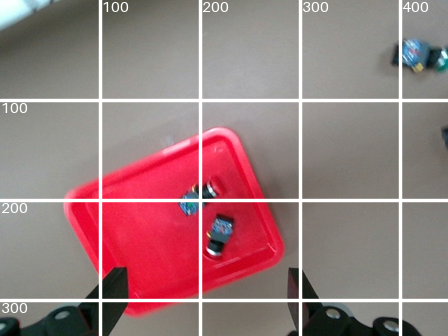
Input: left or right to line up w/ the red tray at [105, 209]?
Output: Left
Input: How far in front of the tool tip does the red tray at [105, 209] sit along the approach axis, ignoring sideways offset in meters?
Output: About 0.332 meters
